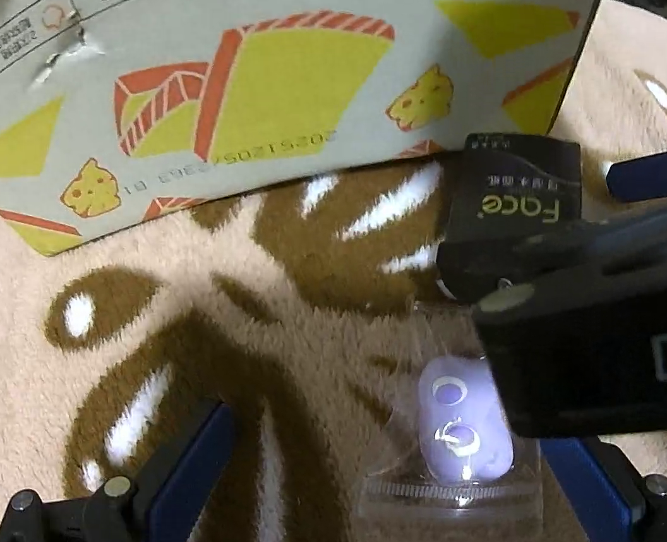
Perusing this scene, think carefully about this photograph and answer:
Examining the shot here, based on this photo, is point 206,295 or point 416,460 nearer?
point 416,460

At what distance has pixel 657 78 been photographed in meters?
0.199

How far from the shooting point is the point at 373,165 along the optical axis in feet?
0.521

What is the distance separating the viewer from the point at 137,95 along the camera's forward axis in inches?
3.94

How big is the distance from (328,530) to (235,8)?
151 mm

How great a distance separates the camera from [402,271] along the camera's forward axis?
13.7cm

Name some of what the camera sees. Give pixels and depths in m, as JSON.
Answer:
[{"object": "box", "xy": [266, 40], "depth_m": 0.096}, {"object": "purple soft toy", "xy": [463, 425], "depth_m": 0.103}, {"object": "tissue pack", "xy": [520, 211], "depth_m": 0.115}]

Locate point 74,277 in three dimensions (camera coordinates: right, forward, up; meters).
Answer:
(-0.116, 0.145, -0.001)

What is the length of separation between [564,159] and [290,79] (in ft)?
0.322

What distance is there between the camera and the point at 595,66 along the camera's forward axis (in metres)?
0.199

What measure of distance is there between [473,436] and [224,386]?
8.0 centimetres

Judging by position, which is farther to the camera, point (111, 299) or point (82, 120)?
point (111, 299)

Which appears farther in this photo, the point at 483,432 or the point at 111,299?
the point at 111,299

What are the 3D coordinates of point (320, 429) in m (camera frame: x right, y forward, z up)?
(-0.005, 0.115, -0.049)

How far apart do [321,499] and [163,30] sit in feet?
0.470

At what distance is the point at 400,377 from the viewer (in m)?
0.120

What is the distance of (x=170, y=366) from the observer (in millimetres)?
124

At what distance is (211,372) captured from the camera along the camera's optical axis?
0.123 m
